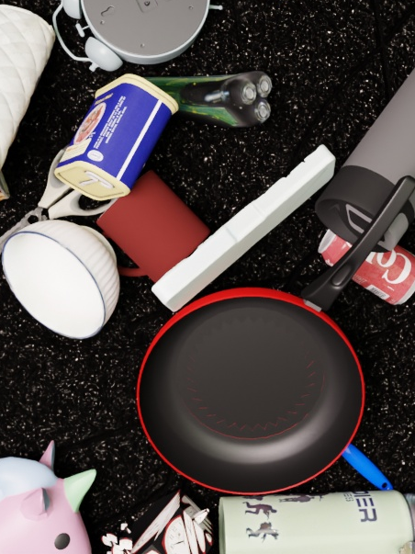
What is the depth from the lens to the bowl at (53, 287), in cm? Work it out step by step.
Edges: (63, 220), (63, 336)
True span across the view ≈ 10.9 cm
Apparent span = 336 - 220 = 116 px
Focal length ≈ 840 px
Depth = focal length × true span / apparent span = 840 × 10.9 / 116 = 78.9 cm
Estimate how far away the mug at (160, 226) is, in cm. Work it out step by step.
Edges: (119, 274), (188, 207)
True span across the view ≈ 9.2 cm
Apparent span = √((188 - 119)² + (274 - 207)²) = 96 px
Depth = focal length × true span / apparent span = 840 × 9.2 / 96 = 80.5 cm
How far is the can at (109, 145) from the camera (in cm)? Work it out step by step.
Edges: (148, 80), (81, 193)
True span across the view ≈ 12.0 cm
Apparent span = √((148 - 81)² + (193 - 80)²) = 131 px
Depth = focal length × true span / apparent span = 840 × 12.0 / 131 = 76.9 cm
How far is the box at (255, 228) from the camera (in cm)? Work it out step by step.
Edges: (160, 302), (332, 153)
True span across the view ≈ 21.1 cm
Apparent span = √((332 - 160)² + (302 - 153)²) = 228 px
Depth = focal length × true span / apparent span = 840 × 21.1 / 228 = 77.7 cm
